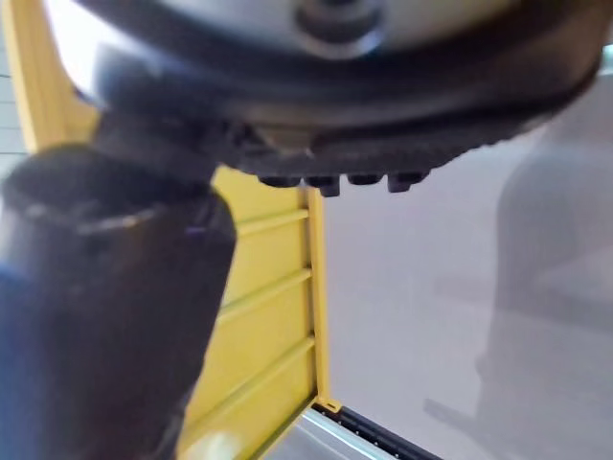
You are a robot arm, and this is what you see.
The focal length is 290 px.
Assess if the surface at (186, 63) is at a larger distance from the camera than the surface at (210, 309).
No.
The surface at (113, 181) is how far from the camera? Reply in plain English.
That's 5.3 cm.
What depth does the camera see the surface at (412, 163) at? Reply in plain English.
It's 6.9 cm away.
How far away from the viewer does the surface at (187, 398) sit? Reply in plain English.
Looks like 7.3 cm.
